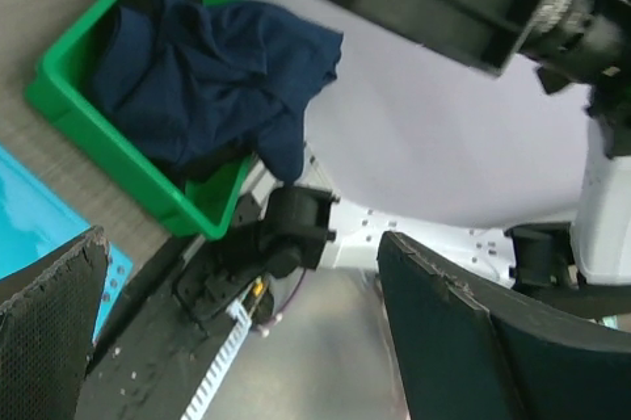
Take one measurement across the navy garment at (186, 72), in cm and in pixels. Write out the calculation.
True size ≈ 23.0 cm
Edges: (108, 44), (304, 115)
Apparent size = √((304 − 108)² + (115 − 44)²) = 208 px
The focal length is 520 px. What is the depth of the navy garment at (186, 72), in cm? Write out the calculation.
Distance from the camera = focal length × true size / apparent size = 520 × 23.0 / 208 = 57.5 cm
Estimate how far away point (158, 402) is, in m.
0.48
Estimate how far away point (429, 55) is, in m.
0.72
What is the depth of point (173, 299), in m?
0.54
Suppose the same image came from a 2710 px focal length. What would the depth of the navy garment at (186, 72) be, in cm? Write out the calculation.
Distance from the camera = focal length × true size / apparent size = 2710 × 23.0 / 208 = 299.7 cm
